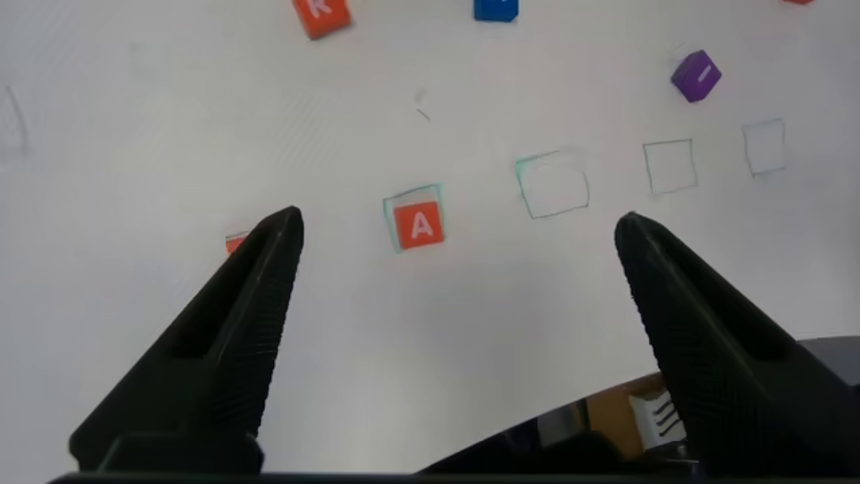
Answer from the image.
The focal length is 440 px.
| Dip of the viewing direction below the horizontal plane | 74° |
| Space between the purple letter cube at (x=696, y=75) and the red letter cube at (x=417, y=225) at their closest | 23.8 centimetres |
